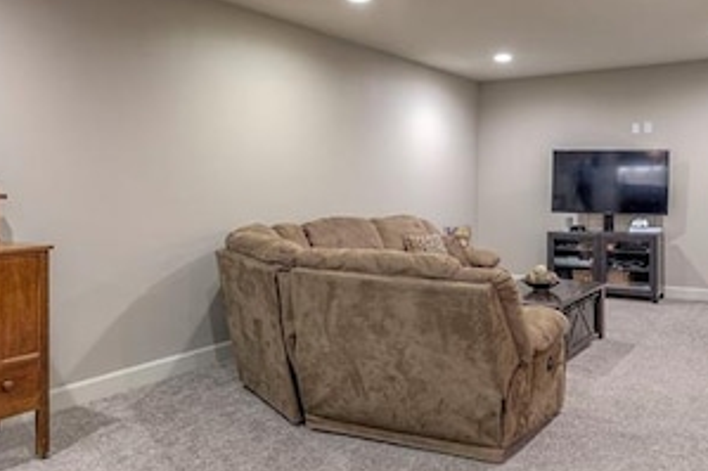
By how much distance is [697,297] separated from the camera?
22.3ft

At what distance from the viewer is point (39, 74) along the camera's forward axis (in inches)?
145

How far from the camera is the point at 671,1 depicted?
443 centimetres

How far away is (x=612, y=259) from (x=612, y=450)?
417 cm

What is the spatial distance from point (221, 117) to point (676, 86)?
4.79 m

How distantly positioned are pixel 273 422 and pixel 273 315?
56 cm

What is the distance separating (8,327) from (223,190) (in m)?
1.98

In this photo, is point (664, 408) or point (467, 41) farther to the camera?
point (467, 41)

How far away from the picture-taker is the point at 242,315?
3.86m

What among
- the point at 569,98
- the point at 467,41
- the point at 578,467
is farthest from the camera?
the point at 569,98

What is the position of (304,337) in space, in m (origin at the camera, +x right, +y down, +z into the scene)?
(-0.23, 0.47, 3.35)

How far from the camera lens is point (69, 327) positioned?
394 cm

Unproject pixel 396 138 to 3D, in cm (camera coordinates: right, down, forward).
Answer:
(44, -98, 668)

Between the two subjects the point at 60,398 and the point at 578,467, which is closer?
the point at 578,467

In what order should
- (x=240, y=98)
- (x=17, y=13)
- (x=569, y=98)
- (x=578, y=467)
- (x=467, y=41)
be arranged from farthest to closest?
(x=569, y=98) > (x=467, y=41) > (x=240, y=98) > (x=17, y=13) > (x=578, y=467)

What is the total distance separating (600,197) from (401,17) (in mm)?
3333

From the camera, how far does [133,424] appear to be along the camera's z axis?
12.0 feet

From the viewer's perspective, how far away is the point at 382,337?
10.2 feet

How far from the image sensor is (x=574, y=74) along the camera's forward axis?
7412mm

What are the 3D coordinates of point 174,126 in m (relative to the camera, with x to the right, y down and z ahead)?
(-1.14, -0.72, 4.42)

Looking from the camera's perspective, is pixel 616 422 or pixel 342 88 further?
pixel 342 88

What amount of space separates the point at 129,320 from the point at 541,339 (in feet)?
7.99

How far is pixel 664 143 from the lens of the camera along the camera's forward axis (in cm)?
689
